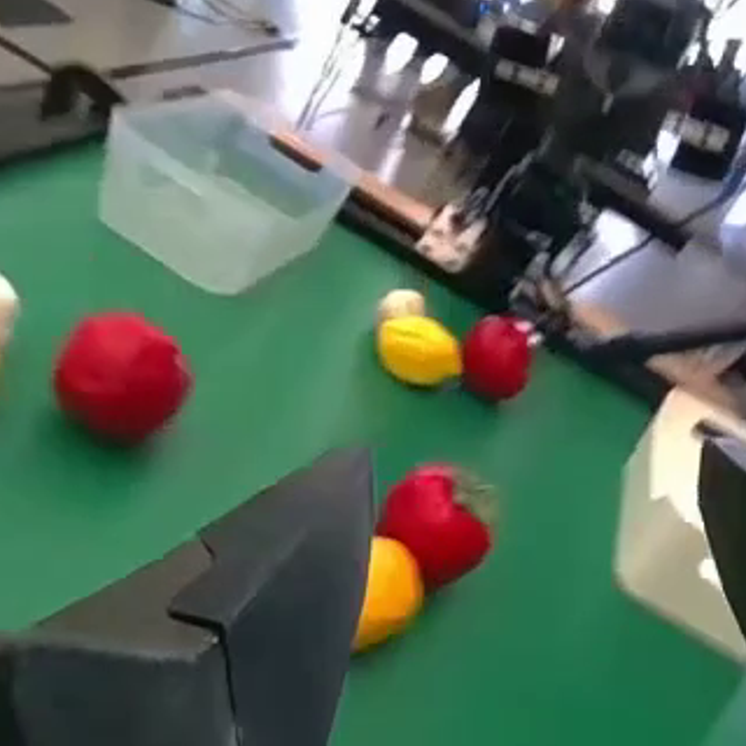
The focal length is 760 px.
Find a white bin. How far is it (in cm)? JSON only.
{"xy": [224, 206], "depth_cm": 52.4}
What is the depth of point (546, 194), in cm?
72.7
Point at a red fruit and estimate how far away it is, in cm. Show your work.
Position in the image: (122, 378)
Endpoints: (68, 342), (174, 413)
Size in pixels = √((174 - 68)² + (413 - 342)²) = 128 px
True size ≈ 6.3 cm
Distance = focal length × true size / size in pixels = 760 × 6.3 / 128 = 37.4 cm
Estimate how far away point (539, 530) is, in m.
0.543
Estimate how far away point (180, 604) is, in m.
0.062
